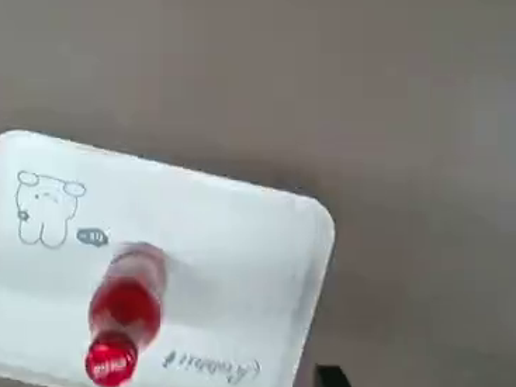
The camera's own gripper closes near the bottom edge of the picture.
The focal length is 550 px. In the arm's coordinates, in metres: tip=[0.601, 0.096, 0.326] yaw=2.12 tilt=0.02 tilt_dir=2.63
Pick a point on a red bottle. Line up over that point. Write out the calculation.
Red bottle: pixel (124, 308)
Spot straight below the gripper: (176, 210)
Gap right in the picture ~ -0.031 m
Gap up in the picture ~ -0.042 m
Picture right, in the arm's axes = (cos(yaw), sin(yaw)) = (cos(2.12), sin(2.12)) = (-0.522, 0.853)
Picture up, in the arm's axes = (-sin(yaw), cos(yaw)) = (-0.853, -0.522)
Move = gap right * picture right + gap up * picture up = -0.031 * (-0.522, 0.853) + (-0.042) * (-0.853, -0.522) = (0.052, -0.005) m
Goal = tip + move = (0.601, 0.096) + (0.052, -0.005) = (0.653, 0.091) m
Distance to move = sqrt(0.052**2 + (-0.005)**2) = 0.052 m
Lined up before moving (within 0.02 m)? 0.052 >= 0.02, so no
